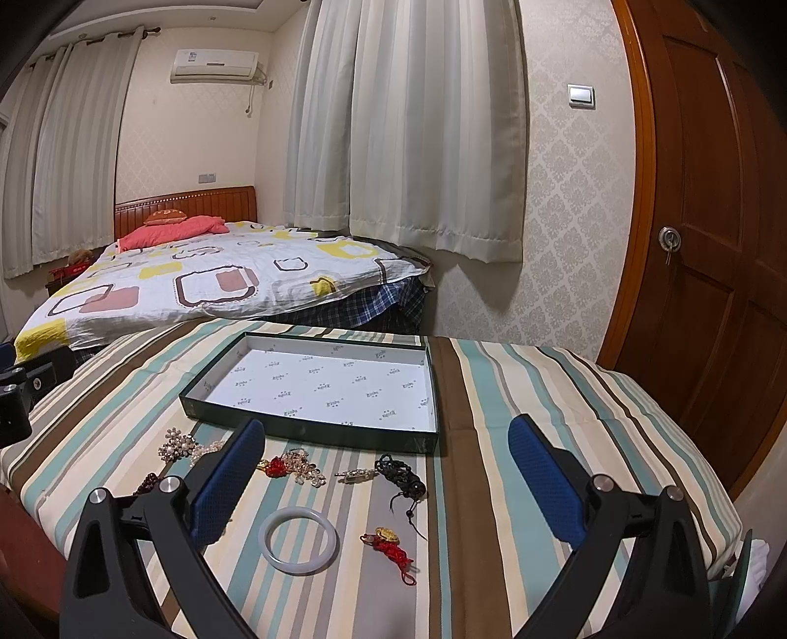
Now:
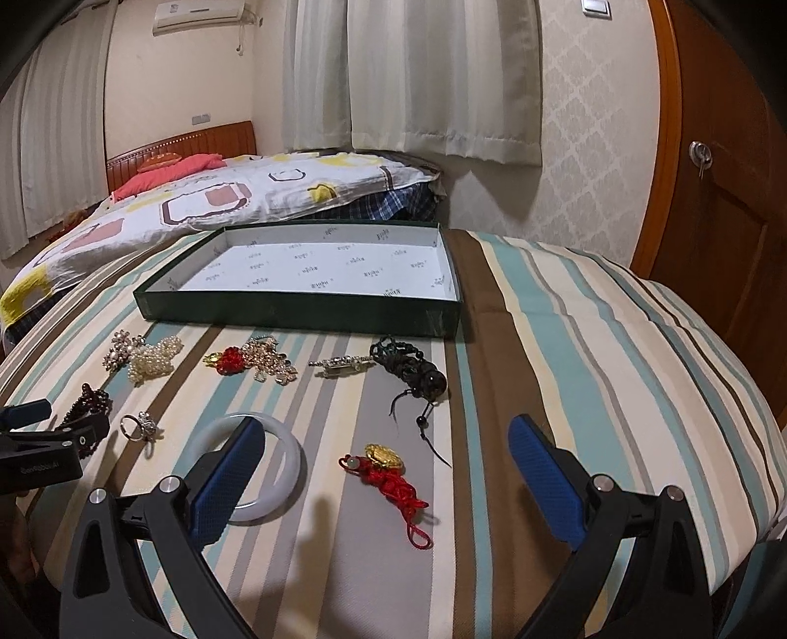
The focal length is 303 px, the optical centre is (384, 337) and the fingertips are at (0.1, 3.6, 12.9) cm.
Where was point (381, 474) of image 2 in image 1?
[386, 544]
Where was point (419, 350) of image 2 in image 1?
[408, 466]
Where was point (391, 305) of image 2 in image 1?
[389, 435]
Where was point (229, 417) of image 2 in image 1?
[282, 511]
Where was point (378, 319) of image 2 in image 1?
[379, 440]
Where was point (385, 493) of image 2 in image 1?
[388, 555]
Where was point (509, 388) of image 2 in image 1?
[469, 490]
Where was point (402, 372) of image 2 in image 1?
[396, 481]
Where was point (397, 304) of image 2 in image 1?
[394, 434]
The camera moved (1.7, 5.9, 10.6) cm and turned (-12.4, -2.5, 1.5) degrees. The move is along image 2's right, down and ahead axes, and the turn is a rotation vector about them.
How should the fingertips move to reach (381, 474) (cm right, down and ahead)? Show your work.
Match in image 1: (386, 544)
Lens distortion: too large to triangulate
Depth by eye ≈ 14.3 cm
Right of the camera ≈ -0.1 cm
Down from the camera ≈ 7.0 cm
From the fingertips = (right, down, depth) - fingertips = (-0.1, 7.0, 14.3) - (0.1, 3.6, 12.9) = (-0.2, 3.4, 1.4) cm
Would the fingertips close on that exact spot? no
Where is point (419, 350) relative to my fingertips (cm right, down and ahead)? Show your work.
Match in image 1: (408, 466)
Lens distortion: too large to triangulate
Depth by eye ≈ 21.4 cm
Right of the camera = (x - centre x) × depth / focal length = (419 - 384) × 21.4 / 303 = 2.5 cm
Down from the camera = (y - centre y) × depth / focal length = (350 - 337) × 21.4 / 303 = 0.9 cm
From the fingertips = (right, down, depth) - fingertips = (2.5, 0.9, 21.4) - (0.1, 3.6, 12.9) = (2.4, -2.7, 8.5) cm
Would the fingertips close on that exact spot? no
